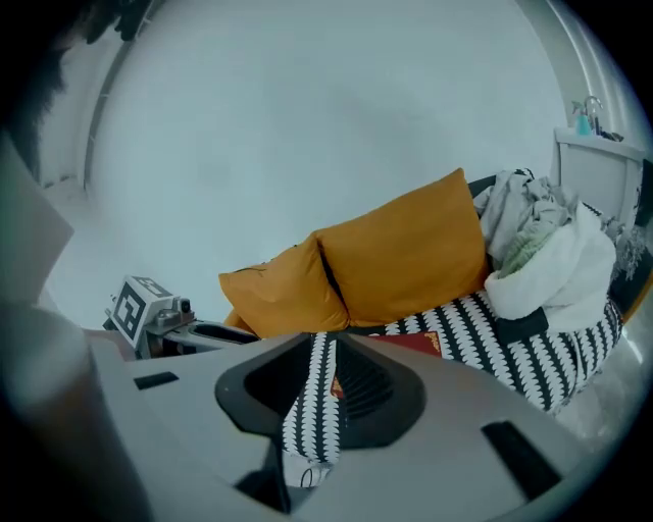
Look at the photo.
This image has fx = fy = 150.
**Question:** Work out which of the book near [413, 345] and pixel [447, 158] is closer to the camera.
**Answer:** book near [413, 345]

